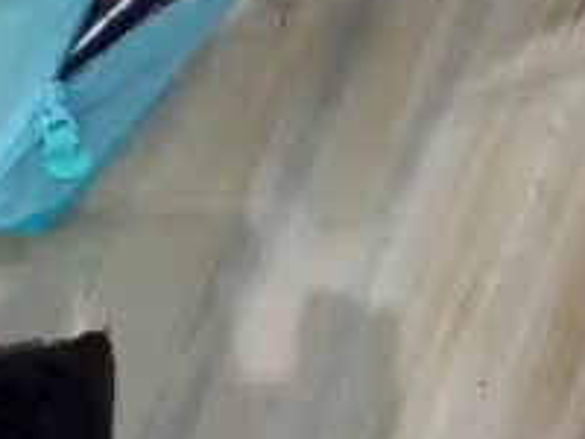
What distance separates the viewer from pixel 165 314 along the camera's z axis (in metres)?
0.472

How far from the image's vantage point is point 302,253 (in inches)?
19.28

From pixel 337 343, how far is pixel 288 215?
0.205 ft

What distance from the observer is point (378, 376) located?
0.492 metres

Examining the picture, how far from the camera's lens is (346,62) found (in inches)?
19.81

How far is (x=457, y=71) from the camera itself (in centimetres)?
51.5

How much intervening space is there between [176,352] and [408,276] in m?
0.112

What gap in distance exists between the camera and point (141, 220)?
18.66 inches

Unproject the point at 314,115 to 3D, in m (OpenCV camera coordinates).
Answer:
(0.009, -0.047, 0.497)

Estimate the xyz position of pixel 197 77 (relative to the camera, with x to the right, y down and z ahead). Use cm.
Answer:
(-4.4, -6.4, 48.5)

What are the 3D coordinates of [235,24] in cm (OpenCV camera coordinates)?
(-2.7, -8.8, 49.2)

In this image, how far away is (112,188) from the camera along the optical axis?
47.2 cm

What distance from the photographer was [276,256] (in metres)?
0.487

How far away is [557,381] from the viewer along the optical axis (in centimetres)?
51.1
